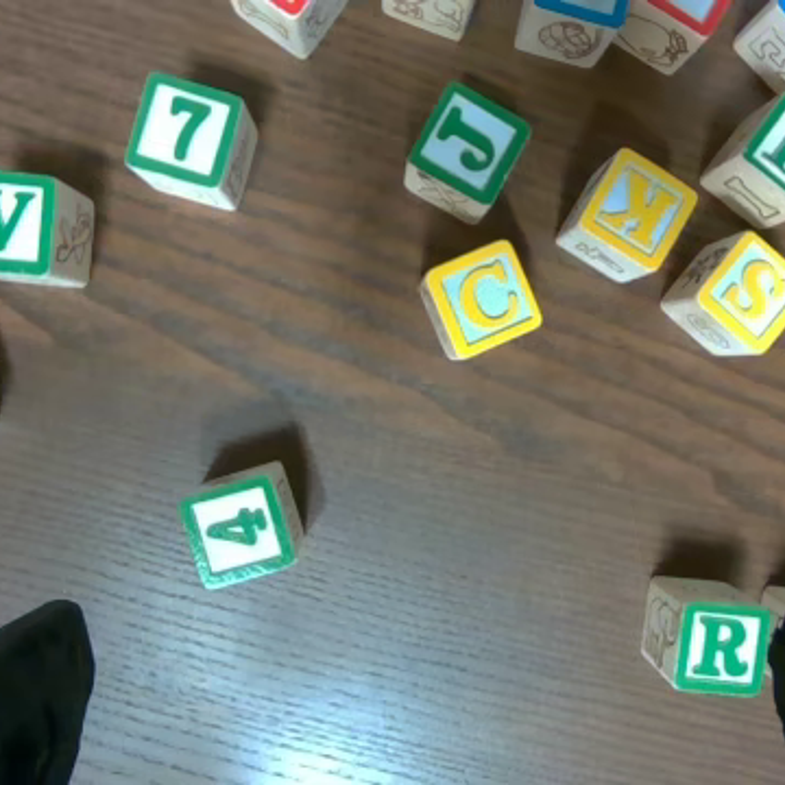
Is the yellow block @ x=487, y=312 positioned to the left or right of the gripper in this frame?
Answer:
right
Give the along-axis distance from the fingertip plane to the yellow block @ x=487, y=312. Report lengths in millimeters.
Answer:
140
